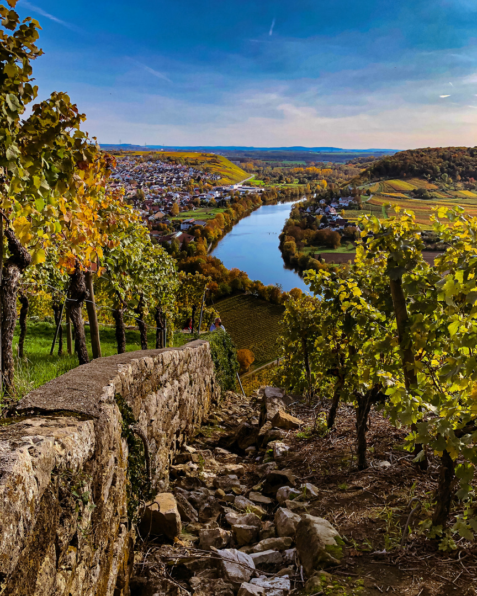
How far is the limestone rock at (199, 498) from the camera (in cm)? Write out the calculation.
Edge pixels: (205, 487), (191, 504)
Actual size ≈ 22.9 cm
Size in pixels = sqrt((205 - 191)^2 + (504 - 487)^2) = 22 px
Focal length ≈ 400 px
Depth = focal length * actual size / size in pixels = 400 * 22.9 / 22 = 416.4 cm
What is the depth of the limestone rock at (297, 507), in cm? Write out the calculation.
Edge pixels: (282, 504), (307, 509)
Actual size ≈ 23.1 cm
Size in pixels = sqrt((307 - 282)^2 + (509 - 504)^2) = 25 px
Depth = focal length * actual size / size in pixels = 400 * 23.1 / 25 = 369.6 cm
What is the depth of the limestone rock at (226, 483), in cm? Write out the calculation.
Edge pixels: (213, 485), (239, 481)
Actual size ≈ 30.6 cm
Size in pixels = sqrt((239 - 213)^2 + (485 - 481)^2) = 26 px
Depth = focal length * actual size / size in pixels = 400 * 30.6 / 26 = 470.8 cm
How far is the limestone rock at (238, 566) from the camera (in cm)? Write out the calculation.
Edge pixels: (217, 566), (255, 566)
Actual size ≈ 26.5 cm
Size in pixels = 255 - 217 = 38 px
Depth = focal length * actual size / size in pixels = 400 * 26.5 / 38 = 278.9 cm
